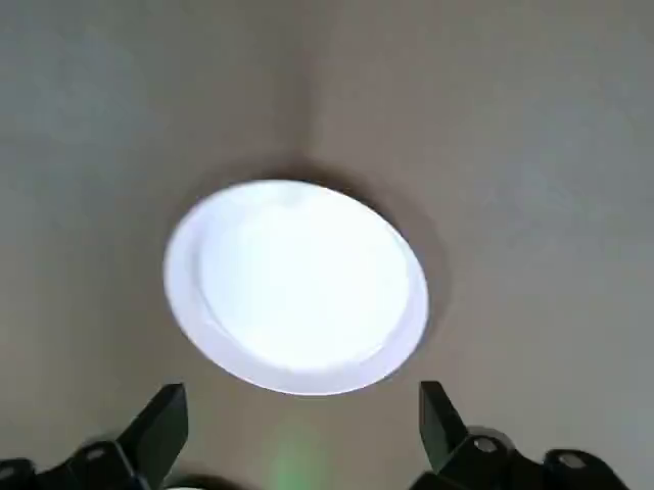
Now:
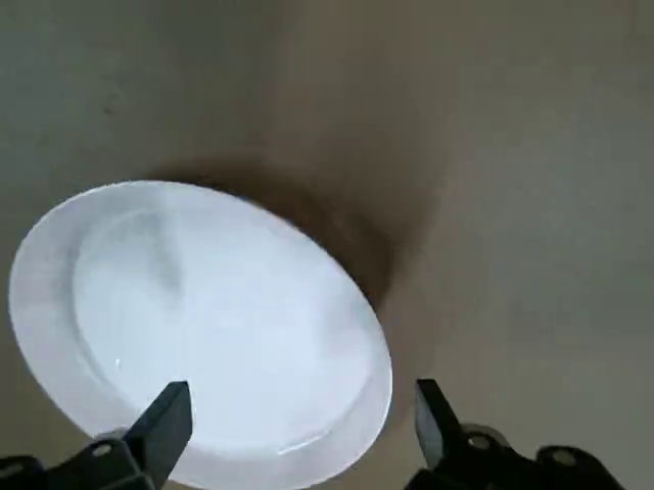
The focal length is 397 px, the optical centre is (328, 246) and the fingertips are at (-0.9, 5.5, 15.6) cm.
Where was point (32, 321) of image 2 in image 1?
[178, 287]
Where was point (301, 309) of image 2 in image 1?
[360, 261]
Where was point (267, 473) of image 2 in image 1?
[337, 379]
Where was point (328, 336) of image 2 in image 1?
[378, 277]
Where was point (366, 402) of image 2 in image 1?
[407, 321]
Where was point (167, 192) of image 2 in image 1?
[271, 190]
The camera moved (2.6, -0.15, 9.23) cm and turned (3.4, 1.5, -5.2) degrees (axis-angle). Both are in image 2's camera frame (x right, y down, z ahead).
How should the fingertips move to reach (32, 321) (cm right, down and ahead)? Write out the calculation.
Match in image 1: (178, 287)
Lens distortion: small
With the camera's turn undone = (178, 287) rotated by (-3.4, -1.5, 5.2) degrees = (161, 297)
Disparity in x = 161 - 32 = 129 px
Pixels from centre = 161 - 328 = -167 px
Depth = (focal length · move right - pixels from centre · move ahead) / disparity = (397 · 2.6 - (-167) · 9.23) / 129 = (1032.2 - (-1541.41)) / 129 = 2573.61 / 129 = 20.0 cm
Right of the camera ≈ -15.1 cm
Down from the camera ≈ 3.8 cm
Offset = (right, down, depth) - fingertips = (-15.1, 3.8, 20.0) - (-0.9, 5.5, 15.6) = (-14.2, -1.7, 4.4) cm
Between the fingers? no
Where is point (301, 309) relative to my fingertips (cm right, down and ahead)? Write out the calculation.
Match in image 1: (360, 261)
Lens distortion: small
With the camera's turn undone = (360, 261) rotated by (-3.4, -1.5, 5.2) degrees = (347, 287)
Disparity in x = 347 - 301 = 46 px
Pixels from centre = 347 - 328 = 19 px
Depth = (focal length · move right - pixels from centre · move ahead) / disparity = (397 · 2.6 - 19 · 9.23) / 46 = (1032.2 - 175.37) / 46 = 856.83 / 46 = 18.6 cm
Right of the camera = (x - centre x) · depth / focal length = (301 - 328) · 18.6 / 397 = -1.3 cm
Down from the camera = (y - centre y) · depth / focal length = (309 - 246) · 18.6 / 397 = 3.0 cm
Offset = (right, down, depth) - fingertips = (-1.3, 3.0, 18.6) - (-0.9, 5.5, 15.6) = (-0.4, -2.5, 3.0) cm
Between the fingers? no
